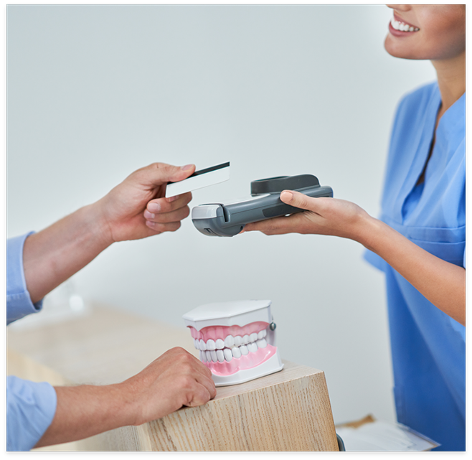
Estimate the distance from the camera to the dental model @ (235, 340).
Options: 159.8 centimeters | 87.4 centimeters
87.4 centimeters
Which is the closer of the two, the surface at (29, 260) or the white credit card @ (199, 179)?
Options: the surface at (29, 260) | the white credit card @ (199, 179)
the white credit card @ (199, 179)
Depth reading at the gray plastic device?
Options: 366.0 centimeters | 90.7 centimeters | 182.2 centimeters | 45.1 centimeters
90.7 centimeters
